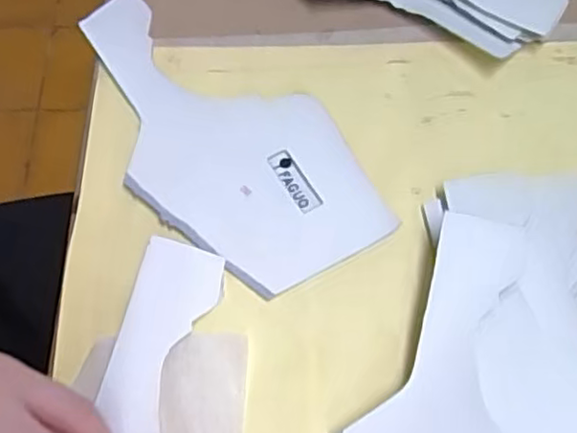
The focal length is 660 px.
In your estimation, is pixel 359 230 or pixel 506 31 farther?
pixel 506 31

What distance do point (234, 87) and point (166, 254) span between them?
106mm

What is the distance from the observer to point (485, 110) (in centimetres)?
33.7

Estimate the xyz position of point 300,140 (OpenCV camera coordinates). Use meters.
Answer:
(0.006, -0.038, 0.329)

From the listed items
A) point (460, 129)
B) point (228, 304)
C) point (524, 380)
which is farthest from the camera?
point (460, 129)

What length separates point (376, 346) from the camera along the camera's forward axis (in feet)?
0.94

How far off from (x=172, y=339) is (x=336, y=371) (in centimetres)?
7.1

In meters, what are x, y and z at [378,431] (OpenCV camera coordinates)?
(0.035, 0.084, 0.261)

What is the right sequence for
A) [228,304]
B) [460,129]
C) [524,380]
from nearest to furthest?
[524,380] → [228,304] → [460,129]

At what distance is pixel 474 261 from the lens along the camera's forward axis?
0.924 ft

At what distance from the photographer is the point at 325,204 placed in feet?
1.04

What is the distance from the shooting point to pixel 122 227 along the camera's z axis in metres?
0.32

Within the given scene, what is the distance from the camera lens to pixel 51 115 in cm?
119.0

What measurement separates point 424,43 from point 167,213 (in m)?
0.16

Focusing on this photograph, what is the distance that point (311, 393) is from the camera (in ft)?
0.92

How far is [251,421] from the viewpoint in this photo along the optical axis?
0.910ft

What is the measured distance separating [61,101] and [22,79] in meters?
0.09

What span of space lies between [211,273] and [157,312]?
0.03 meters

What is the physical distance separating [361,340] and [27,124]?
1.05 m

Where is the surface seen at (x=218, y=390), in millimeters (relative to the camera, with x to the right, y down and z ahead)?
(-29, 72, 278)

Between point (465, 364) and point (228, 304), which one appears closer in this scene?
point (465, 364)

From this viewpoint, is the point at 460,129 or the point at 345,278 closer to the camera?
the point at 345,278

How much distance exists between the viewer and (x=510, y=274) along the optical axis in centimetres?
28.0
